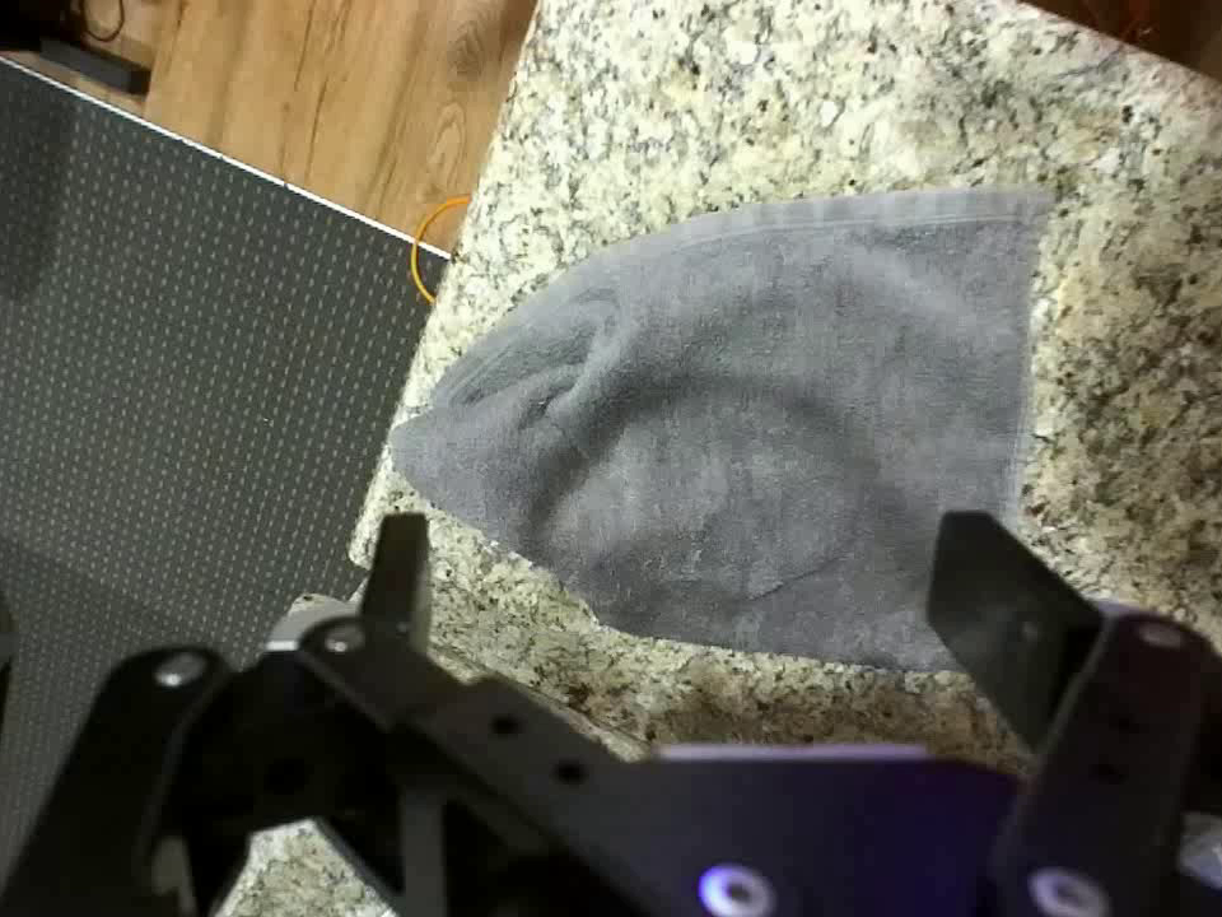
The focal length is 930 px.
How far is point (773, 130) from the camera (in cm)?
53.6
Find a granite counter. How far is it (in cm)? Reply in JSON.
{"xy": [1156, 382], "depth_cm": 53.9}
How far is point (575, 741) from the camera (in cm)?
8.9
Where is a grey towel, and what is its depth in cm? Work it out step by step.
Position in the image: (787, 406)
Edges: (438, 383), (1029, 435)
Span in the image = √((1029 − 438)² + (435 − 383)²) = 593 px
True span ≈ 37.2 cm
Depth = focal length × true span ÷ span in the image = 930 × 37.2 ÷ 593 = 58.3 cm
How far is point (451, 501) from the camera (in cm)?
58.9
